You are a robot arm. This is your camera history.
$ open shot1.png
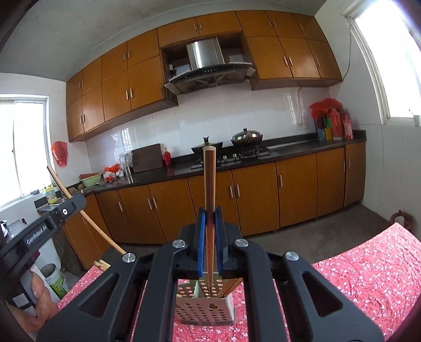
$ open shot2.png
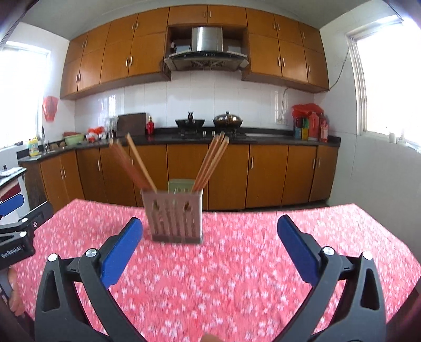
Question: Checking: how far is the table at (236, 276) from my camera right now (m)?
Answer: 0.27 m

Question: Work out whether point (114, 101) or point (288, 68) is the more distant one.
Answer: point (114, 101)

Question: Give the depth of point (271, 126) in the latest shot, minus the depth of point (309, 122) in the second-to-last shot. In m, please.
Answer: 0.27 m

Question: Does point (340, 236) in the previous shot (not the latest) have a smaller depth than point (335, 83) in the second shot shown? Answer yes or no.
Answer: yes

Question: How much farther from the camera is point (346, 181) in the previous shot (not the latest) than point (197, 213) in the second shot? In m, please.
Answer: 0.90 m

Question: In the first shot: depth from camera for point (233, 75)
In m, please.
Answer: 1.45 m

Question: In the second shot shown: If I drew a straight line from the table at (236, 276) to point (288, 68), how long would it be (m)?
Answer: 2.00 m

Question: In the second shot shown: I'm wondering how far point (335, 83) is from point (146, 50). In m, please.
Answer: 2.28 m

